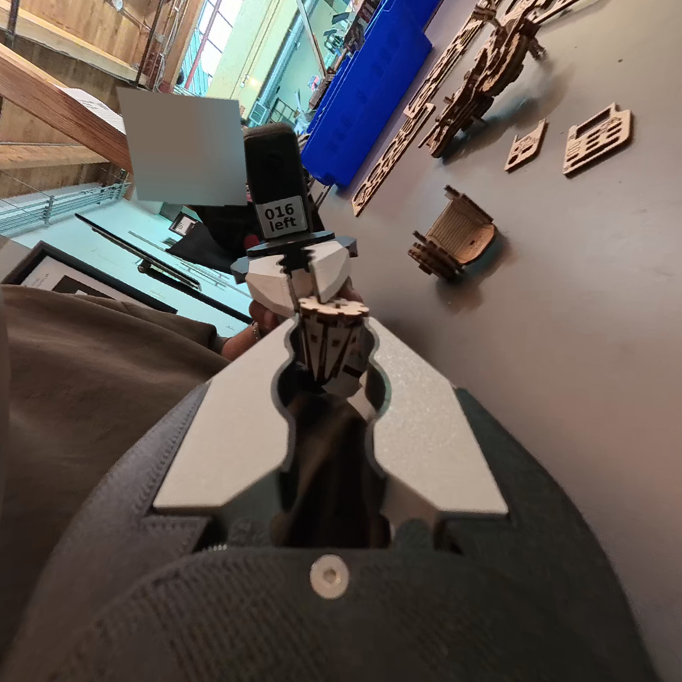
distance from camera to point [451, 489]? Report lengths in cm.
6.6 cm.
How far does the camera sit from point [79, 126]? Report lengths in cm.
165.1 cm.
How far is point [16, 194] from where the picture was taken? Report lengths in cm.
372.4 cm.
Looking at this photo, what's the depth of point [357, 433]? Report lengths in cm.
28.7 cm.
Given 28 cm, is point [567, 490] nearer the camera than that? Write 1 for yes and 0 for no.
1
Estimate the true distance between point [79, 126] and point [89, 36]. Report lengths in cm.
363.6 cm.
